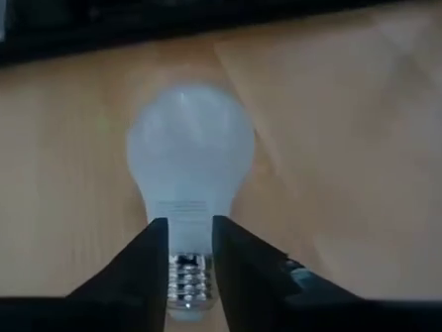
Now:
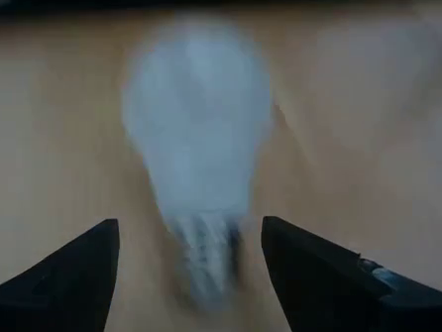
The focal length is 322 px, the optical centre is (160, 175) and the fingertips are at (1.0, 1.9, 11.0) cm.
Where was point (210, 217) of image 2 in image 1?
[195, 228]
